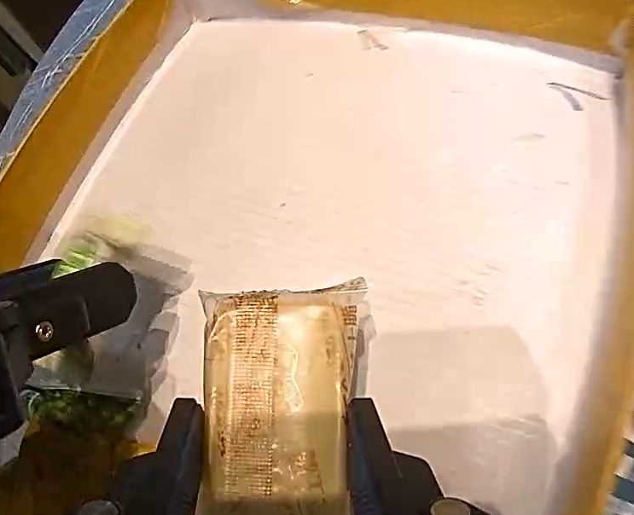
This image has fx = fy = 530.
Need to know the nearer one: the spot at pixel x=524, y=297 or the spot at pixel x=574, y=51. spot at pixel x=524, y=297
Camera distance of the spot at pixel x=404, y=459, in inches? Leave out the unit. 3.8
I want to know how far the spot at pixel x=313, y=212 is from the camera. [inches] Leave out the unit. 7.5
Does the camera see the spot at pixel x=305, y=383 at a greater distance than the spot at pixel x=460, y=217? Reply YES or NO. NO
The spot at pixel x=157, y=376 is how far from the camera, in inches? Leave out the unit. 6.9
What's the as-the-crow-flies distance from the spot at pixel x=157, y=376 to the spot at pixel x=305, y=383, in inches? Leave out the unit. 3.1
